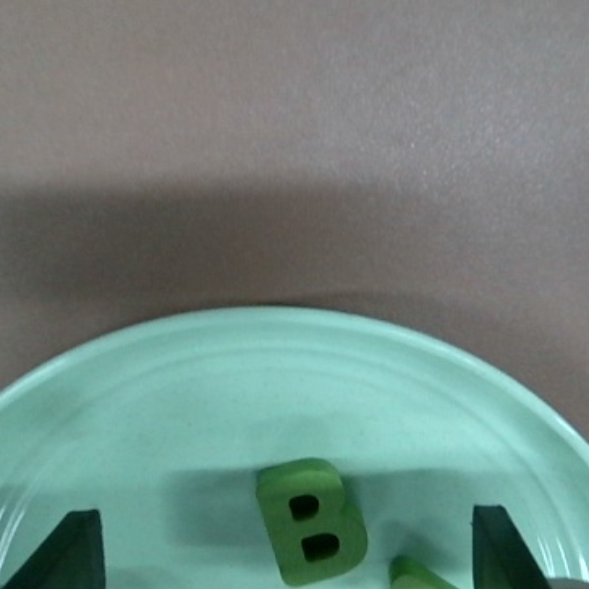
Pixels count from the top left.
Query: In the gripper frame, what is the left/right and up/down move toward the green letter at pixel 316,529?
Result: Right by 0.8 cm; down by 0.1 cm
